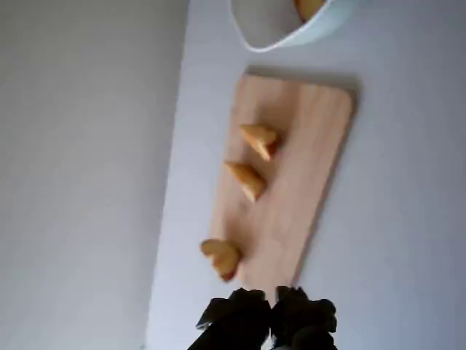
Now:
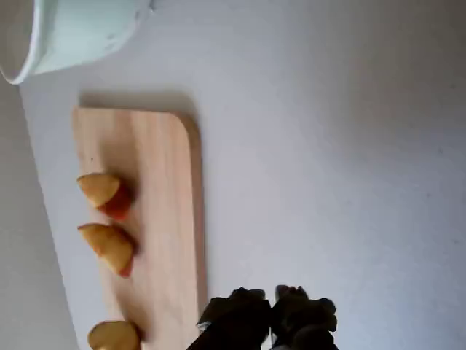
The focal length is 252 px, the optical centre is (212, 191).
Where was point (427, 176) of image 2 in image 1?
out of view
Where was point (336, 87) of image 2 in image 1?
out of view
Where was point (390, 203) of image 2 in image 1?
out of view
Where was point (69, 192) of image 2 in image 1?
[205, 140]
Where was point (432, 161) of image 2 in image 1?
out of view
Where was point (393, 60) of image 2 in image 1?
out of view
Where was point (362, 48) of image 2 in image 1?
out of view
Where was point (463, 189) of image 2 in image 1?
out of view
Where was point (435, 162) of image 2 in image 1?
out of view
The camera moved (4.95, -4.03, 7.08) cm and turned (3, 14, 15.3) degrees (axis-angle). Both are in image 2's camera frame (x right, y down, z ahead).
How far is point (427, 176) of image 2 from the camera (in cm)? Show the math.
Same point in image 1: out of view, so can't triangulate
Depth by eye ~ 8.6 cm
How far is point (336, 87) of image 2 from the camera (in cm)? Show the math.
Same point in image 1: out of view, so can't triangulate
Depth by eye ~ 9.5 cm
